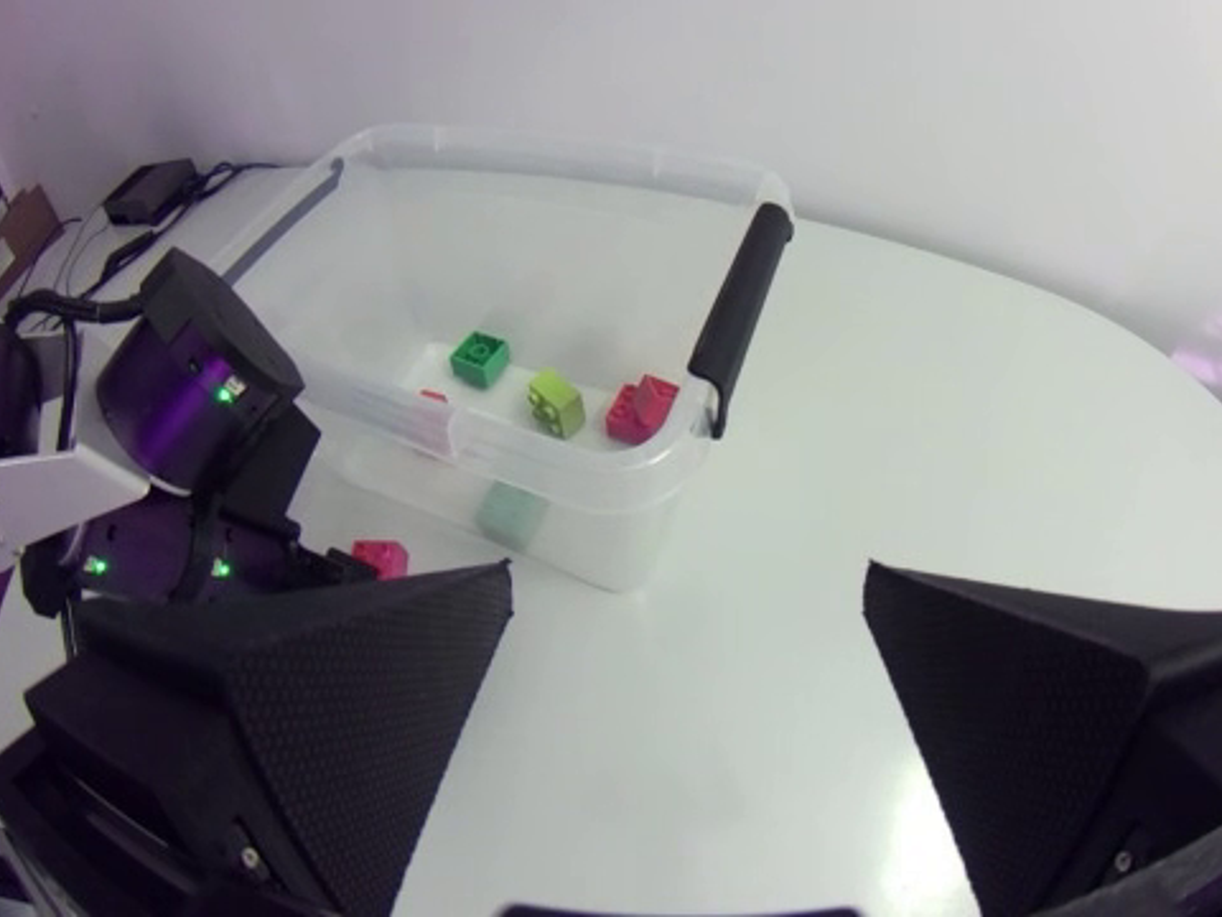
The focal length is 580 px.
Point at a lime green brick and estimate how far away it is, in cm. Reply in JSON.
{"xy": [551, 396], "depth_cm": 35.6}
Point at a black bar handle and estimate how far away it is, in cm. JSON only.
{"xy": [731, 319], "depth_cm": 19.9}
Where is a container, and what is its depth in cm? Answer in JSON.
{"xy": [584, 250], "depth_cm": 30.6}
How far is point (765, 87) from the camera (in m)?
0.458
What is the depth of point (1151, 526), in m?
0.353
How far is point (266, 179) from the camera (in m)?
0.609
